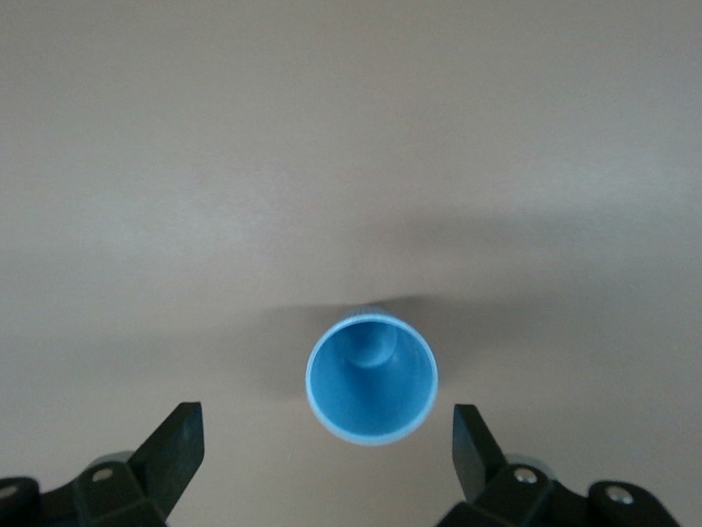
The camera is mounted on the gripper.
Q1. Could you estimate how far the cup at (370, 379) is from the fingertips of the gripper?
A1. approximately 19.2 centimetres

